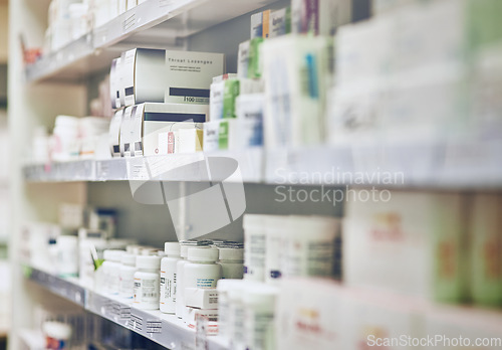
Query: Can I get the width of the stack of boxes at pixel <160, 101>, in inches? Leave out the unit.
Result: 6.2
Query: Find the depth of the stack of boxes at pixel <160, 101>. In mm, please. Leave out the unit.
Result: 1428
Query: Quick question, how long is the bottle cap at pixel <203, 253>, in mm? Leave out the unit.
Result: 38
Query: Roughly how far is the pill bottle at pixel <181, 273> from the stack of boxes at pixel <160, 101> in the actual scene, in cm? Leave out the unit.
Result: 25.2
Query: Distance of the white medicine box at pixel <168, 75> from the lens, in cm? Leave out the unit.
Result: 142.5
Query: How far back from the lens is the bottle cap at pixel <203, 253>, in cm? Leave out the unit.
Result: 130.5
